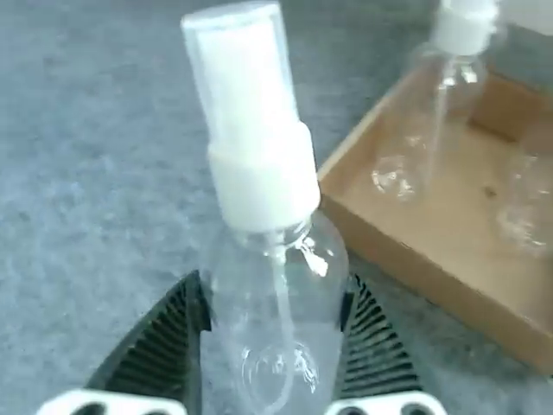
Looking at the surface at (385, 106) and the held bottle @ (269, 252), what sits nearer the lens is the held bottle @ (269, 252).
